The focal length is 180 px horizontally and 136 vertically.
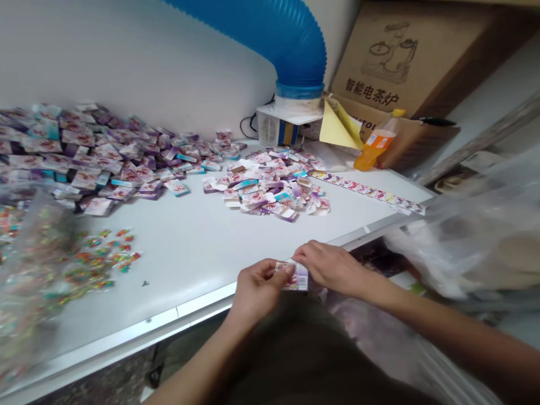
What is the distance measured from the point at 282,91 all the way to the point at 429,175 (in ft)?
1.995

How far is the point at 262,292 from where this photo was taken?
23.4 cm

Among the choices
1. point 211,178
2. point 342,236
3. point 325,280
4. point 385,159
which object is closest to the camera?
point 325,280

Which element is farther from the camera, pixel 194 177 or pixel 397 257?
pixel 397 257

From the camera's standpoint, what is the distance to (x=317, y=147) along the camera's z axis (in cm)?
76.7

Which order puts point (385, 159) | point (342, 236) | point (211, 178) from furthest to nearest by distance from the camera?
point (385, 159), point (211, 178), point (342, 236)

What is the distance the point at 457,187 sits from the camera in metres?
0.513

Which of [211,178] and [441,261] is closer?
[441,261]

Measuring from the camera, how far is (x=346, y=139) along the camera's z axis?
65.5 cm

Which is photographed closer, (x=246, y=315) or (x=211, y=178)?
(x=246, y=315)

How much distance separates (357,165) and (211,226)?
23.07 inches

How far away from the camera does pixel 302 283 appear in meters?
0.282

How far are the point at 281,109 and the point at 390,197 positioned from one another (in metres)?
0.520

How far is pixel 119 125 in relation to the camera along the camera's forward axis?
0.552 m

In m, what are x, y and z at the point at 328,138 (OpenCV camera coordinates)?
(0.203, -0.294, 0.616)

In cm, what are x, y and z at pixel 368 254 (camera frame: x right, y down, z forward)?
(51.4, 36.1, 90.3)

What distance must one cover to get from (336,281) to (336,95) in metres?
0.896

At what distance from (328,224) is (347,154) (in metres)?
0.485

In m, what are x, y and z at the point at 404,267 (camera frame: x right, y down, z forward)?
(0.726, 0.465, 0.920)

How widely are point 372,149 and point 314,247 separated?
53.0 centimetres

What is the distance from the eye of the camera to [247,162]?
0.578 m

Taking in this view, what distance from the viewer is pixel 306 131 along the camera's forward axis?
79.5cm

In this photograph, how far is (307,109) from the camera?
0.568m
